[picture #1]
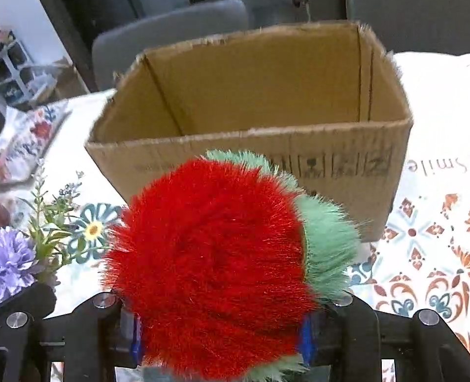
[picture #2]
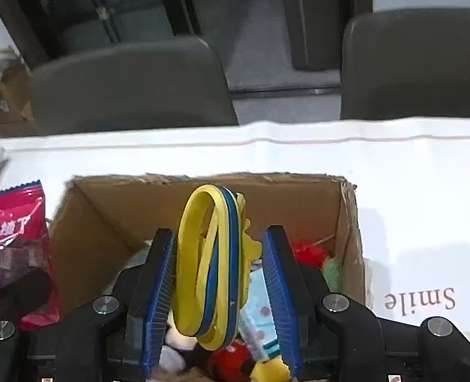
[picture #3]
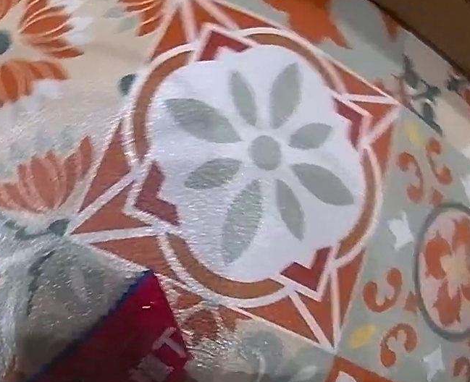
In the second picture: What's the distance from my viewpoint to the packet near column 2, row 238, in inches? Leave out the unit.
5.1

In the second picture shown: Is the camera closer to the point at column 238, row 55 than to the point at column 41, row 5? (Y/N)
N

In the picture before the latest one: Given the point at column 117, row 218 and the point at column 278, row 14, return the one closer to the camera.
point at column 117, row 218

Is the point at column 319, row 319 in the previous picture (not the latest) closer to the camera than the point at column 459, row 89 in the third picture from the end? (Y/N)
Y

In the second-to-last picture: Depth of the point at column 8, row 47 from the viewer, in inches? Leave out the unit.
53.0

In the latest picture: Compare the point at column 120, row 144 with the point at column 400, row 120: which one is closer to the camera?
point at column 120, row 144

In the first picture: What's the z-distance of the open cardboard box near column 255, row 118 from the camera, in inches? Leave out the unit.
13.6

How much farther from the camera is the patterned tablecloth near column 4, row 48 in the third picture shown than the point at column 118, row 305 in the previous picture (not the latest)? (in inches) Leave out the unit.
1.7

